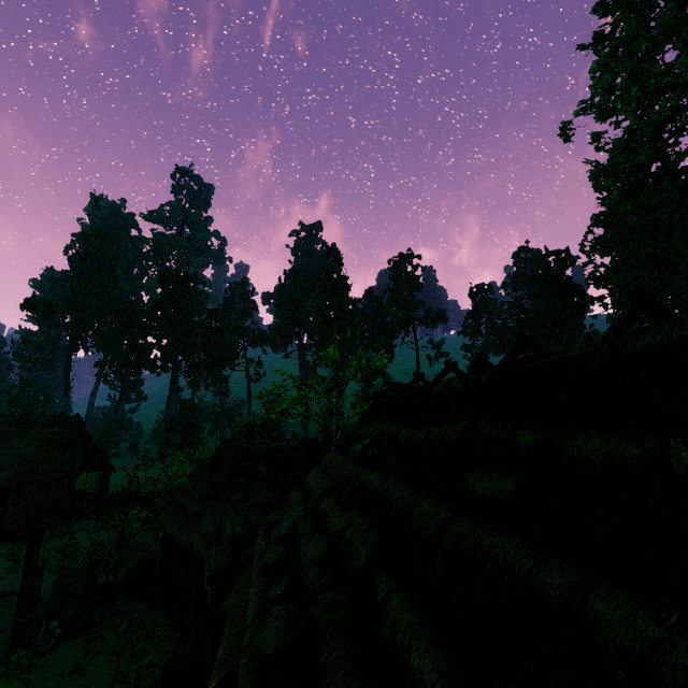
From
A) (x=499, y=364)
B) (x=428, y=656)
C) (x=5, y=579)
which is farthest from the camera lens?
(x=5, y=579)

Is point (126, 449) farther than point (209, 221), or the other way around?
point (209, 221)

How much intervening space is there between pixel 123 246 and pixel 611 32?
81.8 m

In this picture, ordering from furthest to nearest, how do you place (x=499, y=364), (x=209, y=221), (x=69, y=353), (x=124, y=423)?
(x=209, y=221) → (x=124, y=423) → (x=69, y=353) → (x=499, y=364)

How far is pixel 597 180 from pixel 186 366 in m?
58.0

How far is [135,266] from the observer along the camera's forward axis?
7419cm

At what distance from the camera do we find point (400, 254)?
192ft

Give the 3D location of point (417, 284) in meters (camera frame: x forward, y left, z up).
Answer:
(56.97, -12.19, 9.88)

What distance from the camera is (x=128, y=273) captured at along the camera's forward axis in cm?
6962

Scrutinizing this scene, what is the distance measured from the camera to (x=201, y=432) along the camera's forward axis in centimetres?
3528

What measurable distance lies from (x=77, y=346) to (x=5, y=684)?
79263mm

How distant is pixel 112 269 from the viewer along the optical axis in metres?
57.6

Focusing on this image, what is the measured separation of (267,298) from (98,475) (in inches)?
1732

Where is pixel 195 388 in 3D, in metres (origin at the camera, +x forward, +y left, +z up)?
(57.19, 24.75, -7.42)

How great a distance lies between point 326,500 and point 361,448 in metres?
1.29

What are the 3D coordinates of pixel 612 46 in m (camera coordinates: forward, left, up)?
(31.67, -24.69, 27.37)

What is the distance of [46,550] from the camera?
19.5 m

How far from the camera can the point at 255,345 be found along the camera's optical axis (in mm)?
59500

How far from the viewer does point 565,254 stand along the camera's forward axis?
4122 cm

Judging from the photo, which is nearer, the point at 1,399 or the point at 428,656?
the point at 428,656

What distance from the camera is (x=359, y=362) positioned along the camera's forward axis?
25.0 meters

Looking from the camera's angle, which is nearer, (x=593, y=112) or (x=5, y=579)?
(x=5, y=579)

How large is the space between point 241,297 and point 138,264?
26.2 metres
